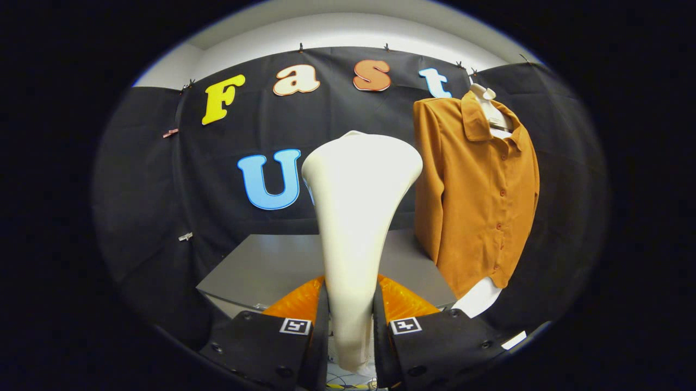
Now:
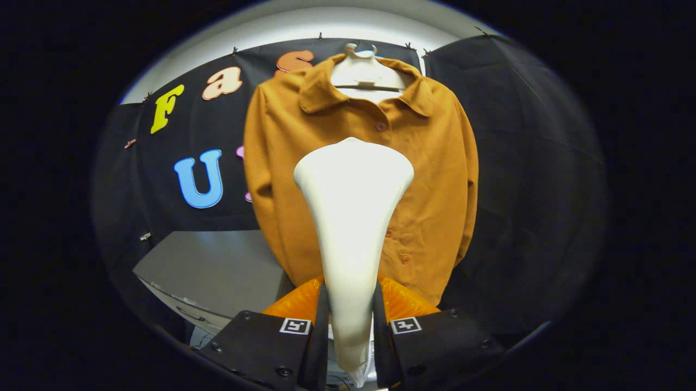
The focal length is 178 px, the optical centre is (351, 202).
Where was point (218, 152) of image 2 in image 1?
[297, 152]
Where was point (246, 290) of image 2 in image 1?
[421, 282]
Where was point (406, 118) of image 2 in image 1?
[513, 152]
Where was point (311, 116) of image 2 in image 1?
[472, 143]
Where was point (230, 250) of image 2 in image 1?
hidden
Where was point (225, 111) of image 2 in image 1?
[304, 109]
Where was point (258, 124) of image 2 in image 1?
[434, 139]
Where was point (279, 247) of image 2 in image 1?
[443, 241]
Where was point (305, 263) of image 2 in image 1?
[455, 252]
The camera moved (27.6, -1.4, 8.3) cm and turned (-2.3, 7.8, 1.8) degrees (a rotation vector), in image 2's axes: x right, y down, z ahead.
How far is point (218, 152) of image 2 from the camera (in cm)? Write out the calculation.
In image 1: (297, 152)
Lens distortion: too large to triangulate
Depth by eye ≈ 66.2 cm
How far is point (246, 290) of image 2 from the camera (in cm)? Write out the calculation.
In image 1: (421, 282)
Lens distortion: too large to triangulate
Depth by eye ≈ 22.7 cm
